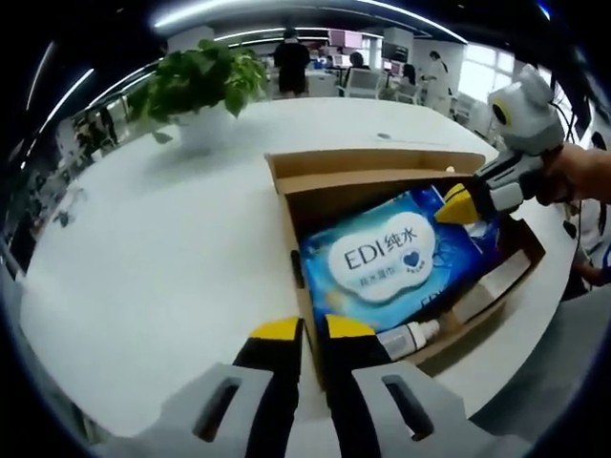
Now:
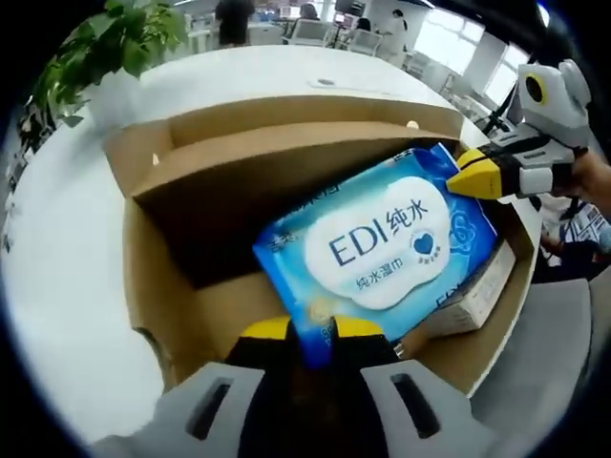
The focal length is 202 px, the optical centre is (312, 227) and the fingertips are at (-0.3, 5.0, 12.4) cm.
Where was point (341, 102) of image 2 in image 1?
[396, 154]
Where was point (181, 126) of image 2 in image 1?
[282, 163]
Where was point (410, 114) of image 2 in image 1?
[446, 161]
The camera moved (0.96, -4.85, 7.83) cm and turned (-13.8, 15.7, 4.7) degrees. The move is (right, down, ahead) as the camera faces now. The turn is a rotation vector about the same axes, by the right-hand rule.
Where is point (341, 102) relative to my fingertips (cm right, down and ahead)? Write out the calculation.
Same point in image 1: (396, 154)
Lens distortion: too large to triangulate
Estimated depth ≈ 24.4 cm
Right of the camera ≈ 4.0 cm
Down from the camera ≈ -17.7 cm
Offset = (right, down, depth) - fingertips = (4.0, -17.7, 24.4) - (-0.3, 5.0, 12.4) = (4.3, -22.7, 12.0) cm
Between the fingers? no
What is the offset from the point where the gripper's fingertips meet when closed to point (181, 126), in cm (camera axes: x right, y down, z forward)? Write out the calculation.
Same point in image 1: (282, 163)
Lens distortion: too large to triangulate
Estimated depth ≈ 17.0 cm
Right of the camera ≈ -14.7 cm
Down from the camera ≈ -11.4 cm
Offset = (right, down, depth) - fingertips = (-14.7, -11.4, 17.0) - (-0.3, 5.0, 12.4) = (-14.4, -16.4, 4.6) cm
Between the fingers? no
